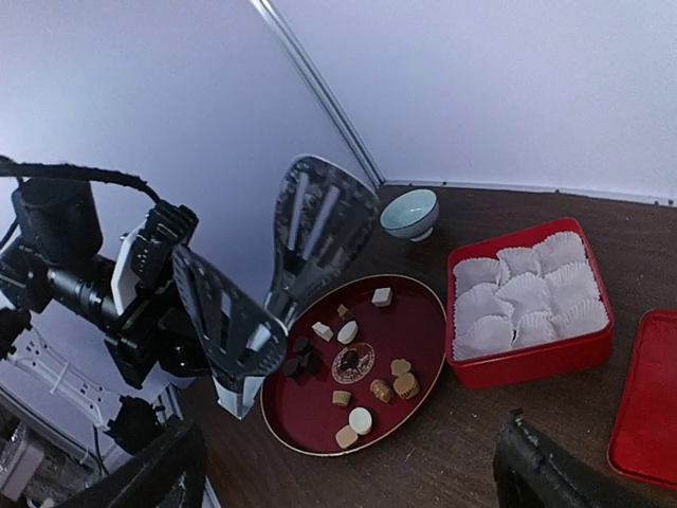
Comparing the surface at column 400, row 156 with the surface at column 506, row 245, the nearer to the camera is the surface at column 506, row 245.
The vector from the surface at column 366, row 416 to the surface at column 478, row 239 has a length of 32.7 cm.
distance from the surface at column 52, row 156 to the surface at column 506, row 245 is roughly 80.0 cm
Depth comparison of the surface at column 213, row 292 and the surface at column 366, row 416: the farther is the surface at column 366, row 416.
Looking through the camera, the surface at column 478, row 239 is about 55.4 cm away.
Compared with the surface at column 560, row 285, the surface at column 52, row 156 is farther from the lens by 13.5 cm.
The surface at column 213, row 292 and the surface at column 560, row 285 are 39.7 cm apart.
